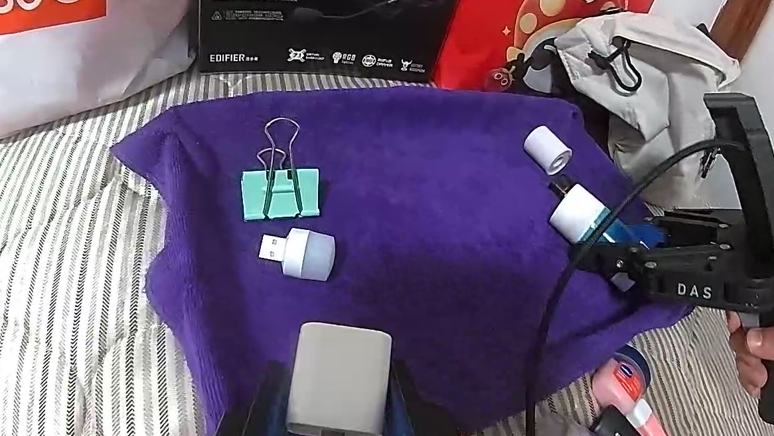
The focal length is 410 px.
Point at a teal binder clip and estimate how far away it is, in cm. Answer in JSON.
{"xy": [279, 193], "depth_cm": 21.4}
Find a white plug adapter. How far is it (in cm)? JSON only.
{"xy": [339, 386], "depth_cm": 9.9}
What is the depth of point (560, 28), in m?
0.280
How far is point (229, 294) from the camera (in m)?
0.179
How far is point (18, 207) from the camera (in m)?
0.200
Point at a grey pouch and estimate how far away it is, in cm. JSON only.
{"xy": [648, 92], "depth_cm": 25.0}
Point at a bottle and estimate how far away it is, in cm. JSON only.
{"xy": [628, 431], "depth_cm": 17.0}
